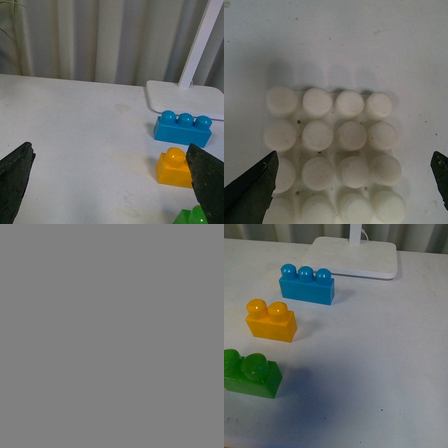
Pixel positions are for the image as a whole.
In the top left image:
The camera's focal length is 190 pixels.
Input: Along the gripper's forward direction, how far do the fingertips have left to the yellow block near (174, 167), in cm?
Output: 11.7 cm
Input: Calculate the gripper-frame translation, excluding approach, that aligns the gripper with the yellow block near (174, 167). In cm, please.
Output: right: 11.3 cm, down: 13.5 cm
